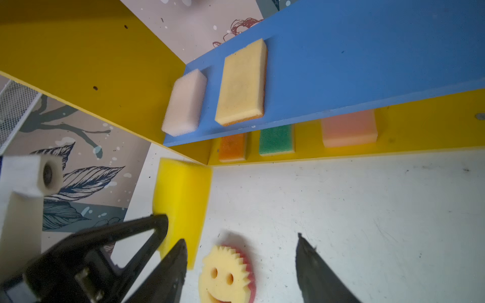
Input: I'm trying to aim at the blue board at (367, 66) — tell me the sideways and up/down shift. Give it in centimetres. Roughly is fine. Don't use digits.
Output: right by thirteen centimetres and up by eight centimetres
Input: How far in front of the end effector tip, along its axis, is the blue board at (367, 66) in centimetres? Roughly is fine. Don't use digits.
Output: thirteen centimetres
